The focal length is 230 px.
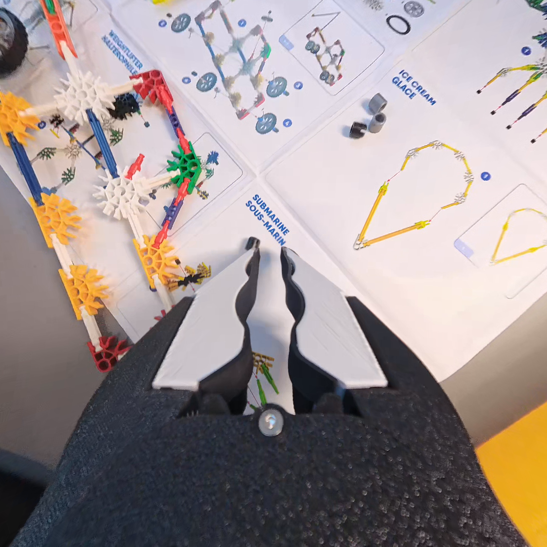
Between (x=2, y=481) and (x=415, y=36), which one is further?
(x=415, y=36)

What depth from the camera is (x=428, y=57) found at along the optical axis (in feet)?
0.559

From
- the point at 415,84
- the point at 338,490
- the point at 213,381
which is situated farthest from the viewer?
the point at 415,84

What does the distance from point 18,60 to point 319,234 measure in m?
0.267

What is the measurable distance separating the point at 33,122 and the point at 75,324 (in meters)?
0.149

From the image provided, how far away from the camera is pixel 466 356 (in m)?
0.150

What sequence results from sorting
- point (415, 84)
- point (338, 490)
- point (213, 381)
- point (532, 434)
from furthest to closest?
point (415, 84) → point (532, 434) → point (213, 381) → point (338, 490)

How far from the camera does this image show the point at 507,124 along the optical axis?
163 mm

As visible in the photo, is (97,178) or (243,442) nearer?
(243,442)

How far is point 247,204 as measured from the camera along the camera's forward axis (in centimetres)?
16.9

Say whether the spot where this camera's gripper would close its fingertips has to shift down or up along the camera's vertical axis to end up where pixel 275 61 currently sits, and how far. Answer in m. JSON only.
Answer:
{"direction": "up", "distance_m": 0.150}

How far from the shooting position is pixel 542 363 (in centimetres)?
14.8

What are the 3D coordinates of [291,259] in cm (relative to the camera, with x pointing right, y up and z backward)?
(0.9, 0.7, -12.1)

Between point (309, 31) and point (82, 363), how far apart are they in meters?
0.301

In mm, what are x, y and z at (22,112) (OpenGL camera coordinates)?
(-174, 112, -159)

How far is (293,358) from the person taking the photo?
0.074 m

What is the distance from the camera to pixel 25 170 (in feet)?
0.521

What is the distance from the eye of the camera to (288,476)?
1.72 inches

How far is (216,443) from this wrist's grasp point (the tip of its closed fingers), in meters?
0.117

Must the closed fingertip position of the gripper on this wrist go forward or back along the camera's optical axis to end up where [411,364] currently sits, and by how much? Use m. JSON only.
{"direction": "back", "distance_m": 0.084}

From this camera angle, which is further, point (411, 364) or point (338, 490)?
point (411, 364)

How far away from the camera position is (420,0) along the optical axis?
175 mm

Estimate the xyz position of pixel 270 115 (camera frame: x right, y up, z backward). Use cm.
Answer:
(-0.2, 12.0, -17.4)

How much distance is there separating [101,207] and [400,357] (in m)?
0.198

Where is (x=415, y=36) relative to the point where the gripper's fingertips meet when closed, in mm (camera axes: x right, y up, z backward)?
(107, 164, -20)

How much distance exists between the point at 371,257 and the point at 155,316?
159 mm

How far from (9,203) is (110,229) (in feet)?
0.278
